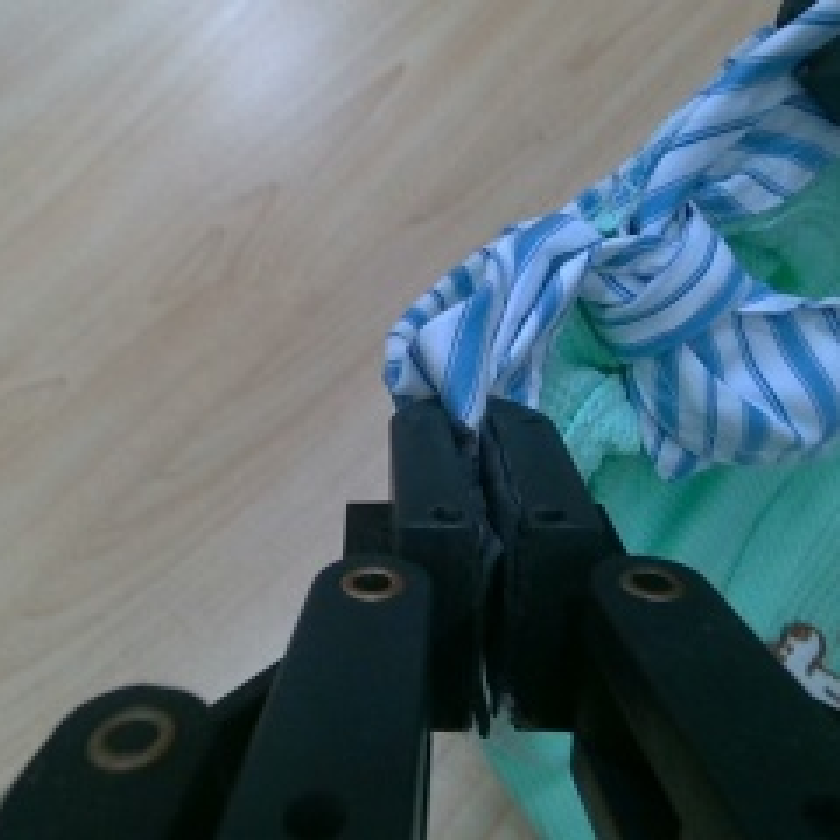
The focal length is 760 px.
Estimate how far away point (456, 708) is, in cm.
7.8
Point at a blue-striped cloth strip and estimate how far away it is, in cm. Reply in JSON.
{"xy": [764, 369], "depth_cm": 11.3}
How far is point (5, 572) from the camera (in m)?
0.218
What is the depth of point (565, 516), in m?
0.075
